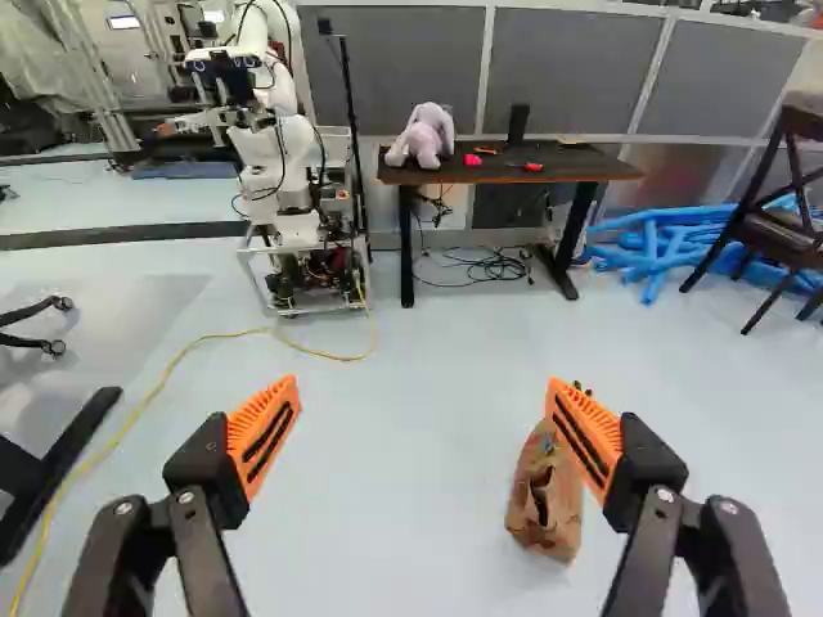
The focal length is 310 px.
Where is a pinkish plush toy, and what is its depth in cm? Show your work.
Position in the image: (426, 136)
Opposite edges: (405, 129), (445, 155)
Apparent size = sqrt((445 - 405)**2 + (155 - 129)**2) = 48 px
True size ~ 19.5 cm
Distance from the camera = focal length * true size / apparent size = 310 * 19.5 / 48 = 125.9 cm
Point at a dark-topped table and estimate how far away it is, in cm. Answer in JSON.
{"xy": [567, 161], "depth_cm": 133.5}
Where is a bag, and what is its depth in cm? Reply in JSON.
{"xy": [548, 501], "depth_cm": 63.2}
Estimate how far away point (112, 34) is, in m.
3.525
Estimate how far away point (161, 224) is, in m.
2.449
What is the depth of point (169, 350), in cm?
138.2
